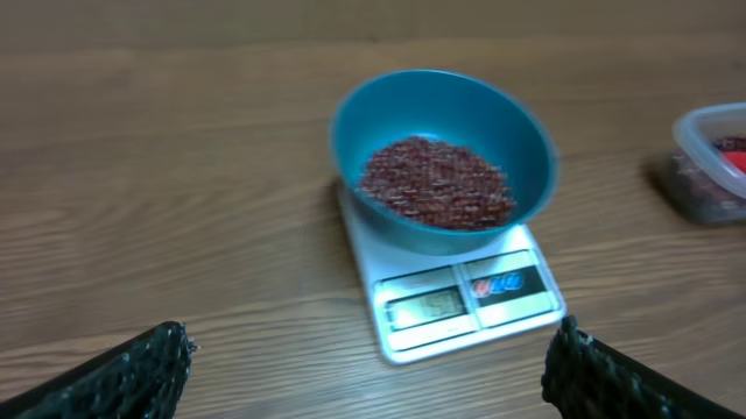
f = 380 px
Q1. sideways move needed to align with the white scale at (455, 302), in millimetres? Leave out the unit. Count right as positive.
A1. 64

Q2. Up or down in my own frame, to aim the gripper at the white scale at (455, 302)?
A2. down

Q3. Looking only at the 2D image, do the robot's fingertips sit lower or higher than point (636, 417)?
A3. higher

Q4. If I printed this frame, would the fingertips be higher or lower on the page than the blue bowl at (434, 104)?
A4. lower

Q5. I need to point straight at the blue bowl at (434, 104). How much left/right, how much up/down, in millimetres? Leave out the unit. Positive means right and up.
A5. [56, 5]

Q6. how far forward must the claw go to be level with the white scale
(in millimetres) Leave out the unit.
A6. 165

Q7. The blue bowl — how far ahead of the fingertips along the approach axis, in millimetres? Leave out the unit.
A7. 292

